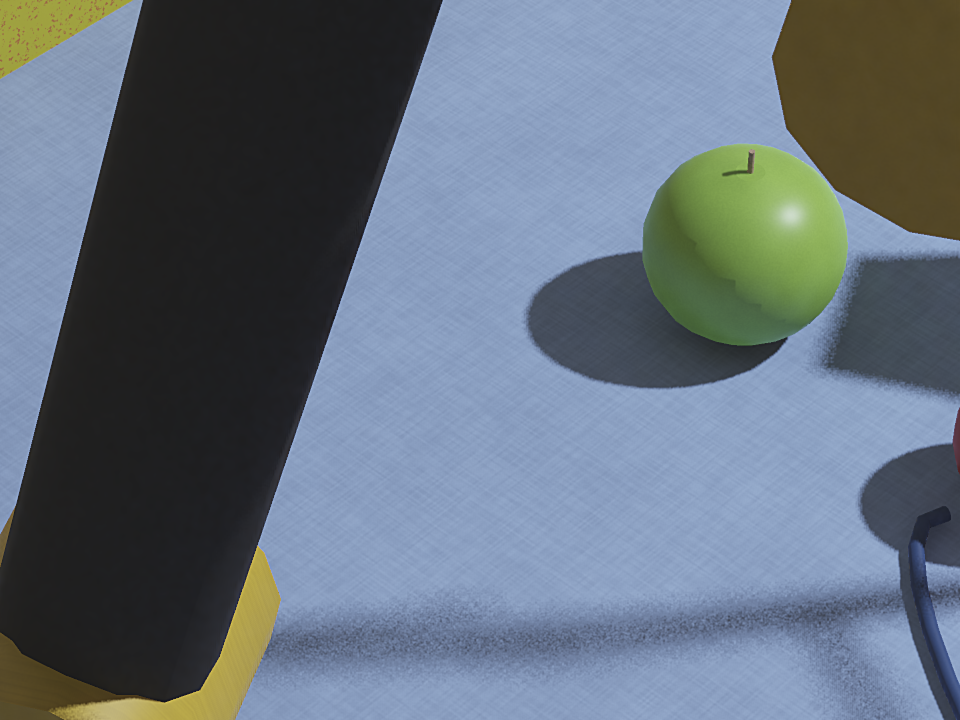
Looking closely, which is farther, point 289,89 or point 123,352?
point 123,352

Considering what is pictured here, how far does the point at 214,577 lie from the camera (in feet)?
2.85

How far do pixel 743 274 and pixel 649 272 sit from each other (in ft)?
0.15

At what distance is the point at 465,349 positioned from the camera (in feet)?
4.23

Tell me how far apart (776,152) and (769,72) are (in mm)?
158

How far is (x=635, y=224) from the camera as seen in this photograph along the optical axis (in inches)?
52.97

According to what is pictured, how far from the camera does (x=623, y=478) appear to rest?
1.24 m

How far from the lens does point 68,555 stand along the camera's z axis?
862 mm

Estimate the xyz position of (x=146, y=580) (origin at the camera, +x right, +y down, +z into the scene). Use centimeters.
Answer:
(-8.8, 5.8, 85.9)

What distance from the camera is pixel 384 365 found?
128.2cm

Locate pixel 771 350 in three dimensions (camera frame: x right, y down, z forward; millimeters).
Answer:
(115, -4, 1290)

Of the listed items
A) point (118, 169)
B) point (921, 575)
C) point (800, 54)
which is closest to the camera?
point (800, 54)

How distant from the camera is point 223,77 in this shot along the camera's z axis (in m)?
0.73

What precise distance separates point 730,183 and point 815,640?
18.6 cm

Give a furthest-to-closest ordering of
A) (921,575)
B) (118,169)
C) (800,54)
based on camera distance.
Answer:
(921,575)
(118,169)
(800,54)

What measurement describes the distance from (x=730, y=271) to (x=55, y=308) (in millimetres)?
273

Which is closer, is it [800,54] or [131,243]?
[800,54]

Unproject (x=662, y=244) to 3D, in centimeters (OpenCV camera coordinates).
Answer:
(7.0, -4.5, 125.8)

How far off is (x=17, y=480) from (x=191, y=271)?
1.561 feet

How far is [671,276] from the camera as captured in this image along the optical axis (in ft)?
4.12

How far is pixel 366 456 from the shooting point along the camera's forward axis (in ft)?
4.08

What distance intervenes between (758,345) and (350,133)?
564 mm
